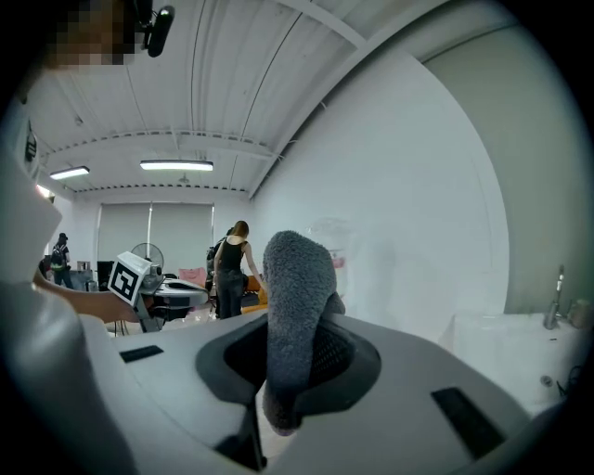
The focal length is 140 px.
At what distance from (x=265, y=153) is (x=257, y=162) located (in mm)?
532

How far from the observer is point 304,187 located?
5.206 ft

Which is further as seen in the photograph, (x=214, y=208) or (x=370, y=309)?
(x=214, y=208)

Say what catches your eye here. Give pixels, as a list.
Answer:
- cloth (297, 316)

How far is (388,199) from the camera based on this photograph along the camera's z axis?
76.4cm

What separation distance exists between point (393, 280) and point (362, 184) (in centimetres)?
68.8

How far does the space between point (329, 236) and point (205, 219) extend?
3664 millimetres

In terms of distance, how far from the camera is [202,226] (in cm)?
326.2

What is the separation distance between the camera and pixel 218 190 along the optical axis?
11.024 feet

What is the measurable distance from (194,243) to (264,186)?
2312mm

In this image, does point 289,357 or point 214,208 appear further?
point 214,208

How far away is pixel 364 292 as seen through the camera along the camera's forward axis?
90.2 cm

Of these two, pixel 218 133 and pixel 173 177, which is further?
pixel 173 177

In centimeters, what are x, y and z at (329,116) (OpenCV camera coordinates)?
(33.8, -127.4, 118.1)

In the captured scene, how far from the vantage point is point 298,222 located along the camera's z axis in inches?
67.47

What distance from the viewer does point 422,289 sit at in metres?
0.567

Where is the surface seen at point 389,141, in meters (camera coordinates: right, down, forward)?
(0.603, -0.628, 0.709)

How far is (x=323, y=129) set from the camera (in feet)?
4.179
